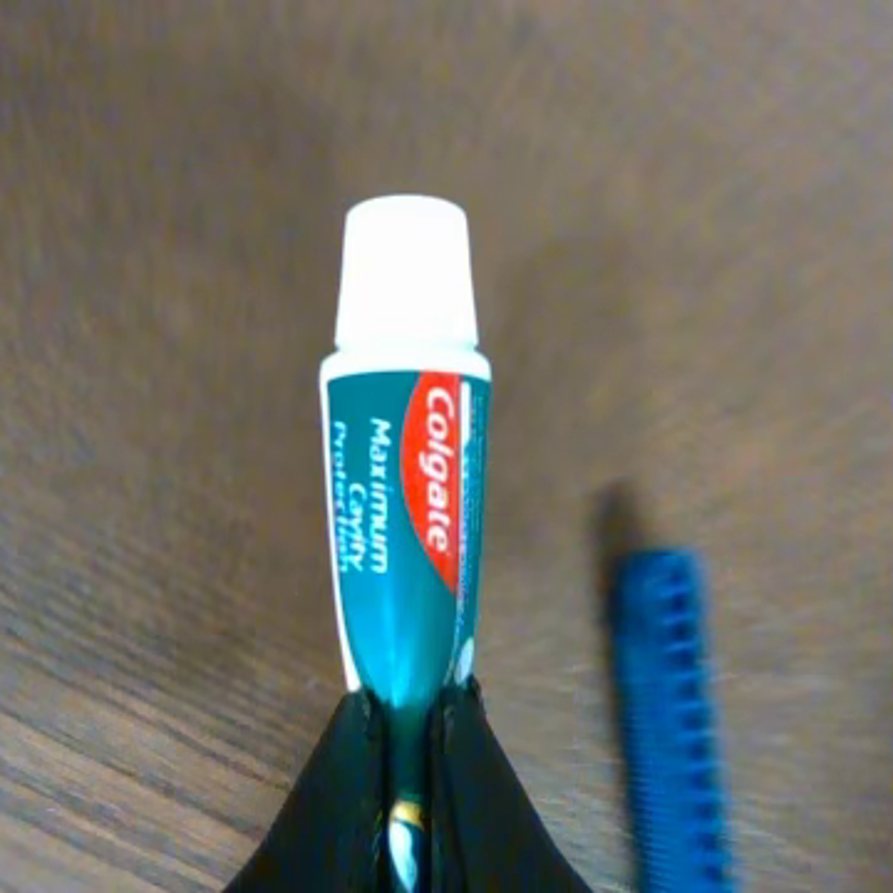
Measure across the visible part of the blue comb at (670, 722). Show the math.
Actual size: about 1.4 cm
Endpoints: (624, 727), (713, 718)
Size in the image = sqrt((713 - 624)^2 + (727 - 718)^2) = 89 px
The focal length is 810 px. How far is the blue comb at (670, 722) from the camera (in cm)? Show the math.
Depth = focal length * actual size / size in the image = 810 * 1.4 / 89 = 12.7 cm
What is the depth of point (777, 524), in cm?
14.2
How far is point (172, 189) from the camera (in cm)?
14.0
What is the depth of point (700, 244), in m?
0.15
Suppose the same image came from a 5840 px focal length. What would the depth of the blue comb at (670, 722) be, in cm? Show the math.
Depth = focal length * actual size / size in the image = 5840 * 1.4 / 89 = 91.9 cm
